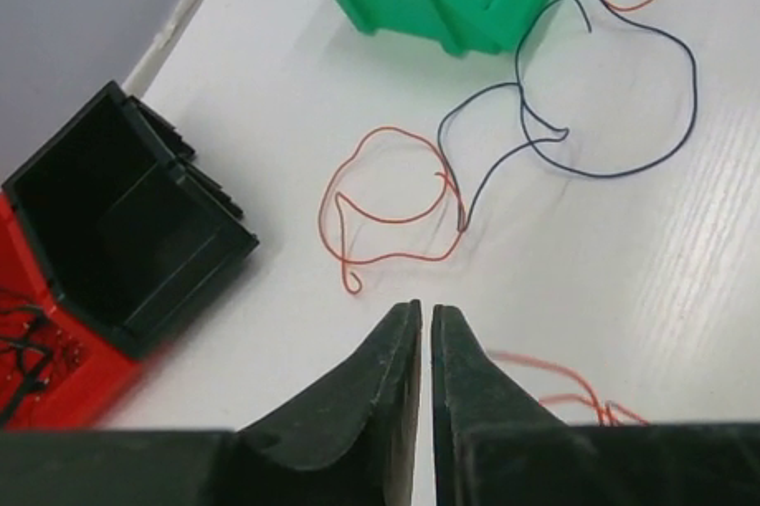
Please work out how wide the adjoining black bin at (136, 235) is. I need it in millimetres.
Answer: 125 millimetres
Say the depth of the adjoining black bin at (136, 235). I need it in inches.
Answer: 20.7 inches
